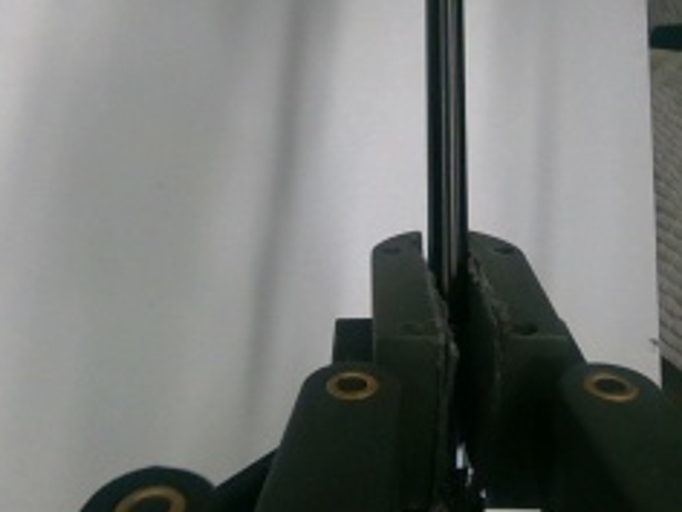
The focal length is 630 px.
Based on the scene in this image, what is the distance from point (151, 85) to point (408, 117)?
3.18 inches

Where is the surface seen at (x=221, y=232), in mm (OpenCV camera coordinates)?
(-35, -7, 189)

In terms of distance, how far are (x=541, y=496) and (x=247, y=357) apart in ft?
0.38

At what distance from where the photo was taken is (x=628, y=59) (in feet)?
0.65

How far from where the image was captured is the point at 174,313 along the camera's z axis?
184mm

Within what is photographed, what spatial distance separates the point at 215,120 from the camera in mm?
196

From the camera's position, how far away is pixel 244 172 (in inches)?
7.58

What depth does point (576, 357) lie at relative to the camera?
7.8cm

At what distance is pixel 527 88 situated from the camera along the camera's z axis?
7.76 inches

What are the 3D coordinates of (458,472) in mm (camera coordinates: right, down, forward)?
(16, 30, 86)

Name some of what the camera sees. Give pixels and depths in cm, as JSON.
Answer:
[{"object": "thin black rod", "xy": [443, 73], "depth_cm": 10.1}]

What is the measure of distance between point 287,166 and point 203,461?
0.288ft

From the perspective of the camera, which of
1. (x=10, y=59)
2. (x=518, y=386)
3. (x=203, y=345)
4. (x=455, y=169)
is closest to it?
(x=518, y=386)

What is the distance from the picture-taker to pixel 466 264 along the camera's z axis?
10.4cm

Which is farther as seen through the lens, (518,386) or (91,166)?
(91,166)

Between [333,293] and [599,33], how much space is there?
123mm

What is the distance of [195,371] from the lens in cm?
18.1

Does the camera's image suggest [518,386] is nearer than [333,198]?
Yes
